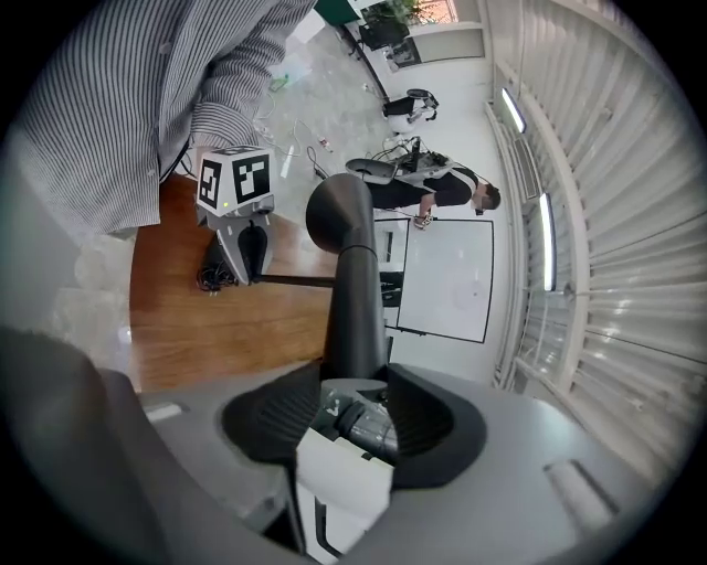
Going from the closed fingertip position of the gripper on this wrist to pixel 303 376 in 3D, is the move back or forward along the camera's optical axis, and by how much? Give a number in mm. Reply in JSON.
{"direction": "back", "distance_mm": 31}

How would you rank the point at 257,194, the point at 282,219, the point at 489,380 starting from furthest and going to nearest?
the point at 489,380 > the point at 282,219 > the point at 257,194

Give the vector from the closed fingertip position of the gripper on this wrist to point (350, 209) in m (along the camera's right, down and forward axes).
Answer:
(0.002, -0.119, 0.038)

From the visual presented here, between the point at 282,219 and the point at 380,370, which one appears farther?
the point at 282,219

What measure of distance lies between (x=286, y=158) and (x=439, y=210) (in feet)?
8.822

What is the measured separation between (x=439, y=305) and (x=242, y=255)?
1.613 meters

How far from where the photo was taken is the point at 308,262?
0.683 meters

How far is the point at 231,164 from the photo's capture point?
0.392ft

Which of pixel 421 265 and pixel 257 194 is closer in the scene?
pixel 257 194

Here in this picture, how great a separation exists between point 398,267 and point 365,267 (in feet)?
10.782

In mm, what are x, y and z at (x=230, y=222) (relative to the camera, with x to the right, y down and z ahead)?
(-161, -76, 180)

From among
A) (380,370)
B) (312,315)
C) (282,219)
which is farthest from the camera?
(312,315)

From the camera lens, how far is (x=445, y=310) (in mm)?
1454

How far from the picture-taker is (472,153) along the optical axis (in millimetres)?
2447

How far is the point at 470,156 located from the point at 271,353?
4236 millimetres

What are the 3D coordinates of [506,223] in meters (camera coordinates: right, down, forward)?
(2.596, -1.003, 2.228)

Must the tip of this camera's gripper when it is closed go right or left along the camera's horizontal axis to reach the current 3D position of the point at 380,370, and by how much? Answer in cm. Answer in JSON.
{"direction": "right", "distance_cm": 2.2}

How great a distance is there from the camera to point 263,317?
1.679ft

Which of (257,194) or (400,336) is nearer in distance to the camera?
(257,194)

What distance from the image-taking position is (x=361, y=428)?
1.704m

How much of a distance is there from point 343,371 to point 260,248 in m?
0.232

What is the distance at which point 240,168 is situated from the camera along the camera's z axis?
129 millimetres

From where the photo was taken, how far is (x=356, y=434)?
1.617 m

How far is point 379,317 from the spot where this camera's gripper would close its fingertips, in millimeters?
37

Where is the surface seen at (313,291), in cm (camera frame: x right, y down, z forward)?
(-18.6, 4.5, 71.7)

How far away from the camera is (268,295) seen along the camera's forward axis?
1.727 ft

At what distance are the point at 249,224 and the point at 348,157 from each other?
2425 mm
